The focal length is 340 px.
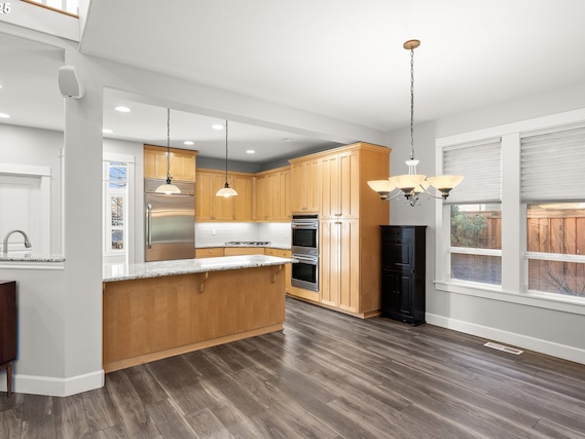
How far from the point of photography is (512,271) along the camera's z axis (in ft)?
12.6

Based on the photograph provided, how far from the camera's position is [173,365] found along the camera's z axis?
10.6 feet

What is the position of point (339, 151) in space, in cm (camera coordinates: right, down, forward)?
(70, -100, 503)

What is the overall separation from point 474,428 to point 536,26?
277 cm

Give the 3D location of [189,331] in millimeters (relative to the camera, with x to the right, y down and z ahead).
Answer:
(-1077, 1174, 3562)

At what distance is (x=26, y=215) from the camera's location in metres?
4.92

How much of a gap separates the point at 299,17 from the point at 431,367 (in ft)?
10.3

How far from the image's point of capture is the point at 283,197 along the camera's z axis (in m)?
6.77

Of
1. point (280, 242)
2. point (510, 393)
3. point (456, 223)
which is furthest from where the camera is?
point (280, 242)

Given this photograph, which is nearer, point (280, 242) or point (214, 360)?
point (214, 360)

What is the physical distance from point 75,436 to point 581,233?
4680 mm

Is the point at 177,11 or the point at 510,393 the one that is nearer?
the point at 177,11

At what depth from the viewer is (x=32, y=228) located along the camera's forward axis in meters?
4.95

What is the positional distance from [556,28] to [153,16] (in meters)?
2.78

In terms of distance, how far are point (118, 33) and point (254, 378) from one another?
2.93 m

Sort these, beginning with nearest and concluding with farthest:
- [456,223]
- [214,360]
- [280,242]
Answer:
[214,360] → [456,223] → [280,242]

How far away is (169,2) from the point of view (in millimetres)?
2126

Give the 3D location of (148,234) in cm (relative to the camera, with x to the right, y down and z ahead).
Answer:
(-244, 26, 576)

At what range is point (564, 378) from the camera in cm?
299

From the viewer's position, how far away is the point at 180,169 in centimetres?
623

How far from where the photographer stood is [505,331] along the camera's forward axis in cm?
388

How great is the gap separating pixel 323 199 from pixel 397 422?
347 cm

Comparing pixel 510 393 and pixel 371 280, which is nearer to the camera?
pixel 510 393
